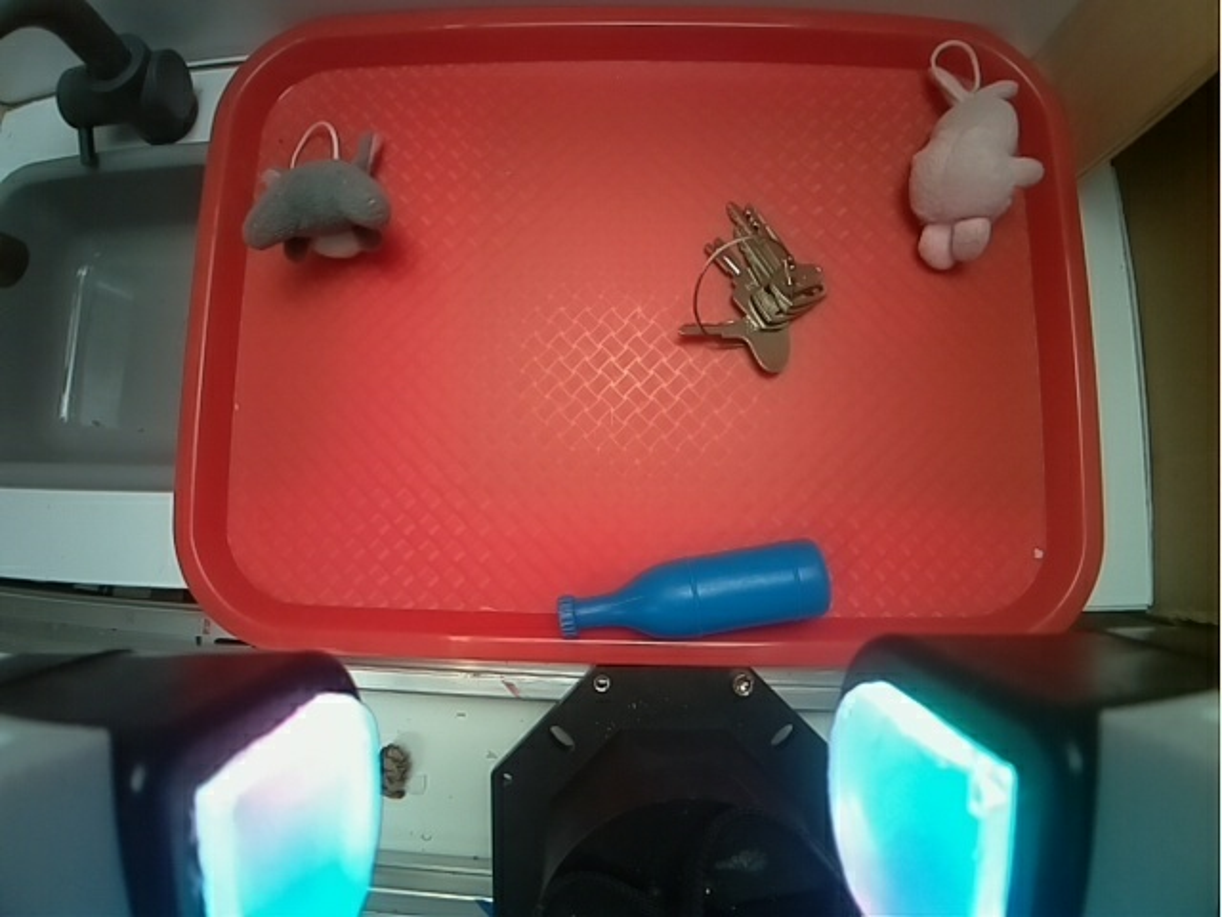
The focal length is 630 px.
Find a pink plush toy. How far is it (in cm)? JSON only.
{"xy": [967, 161], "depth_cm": 25.4}
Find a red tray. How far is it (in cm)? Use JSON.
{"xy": [573, 478], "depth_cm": 28.2}
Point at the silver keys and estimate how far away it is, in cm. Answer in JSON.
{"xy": [757, 287], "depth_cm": 28.4}
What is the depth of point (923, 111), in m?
0.292
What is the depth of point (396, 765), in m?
0.275
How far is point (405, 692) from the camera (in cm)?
27.9
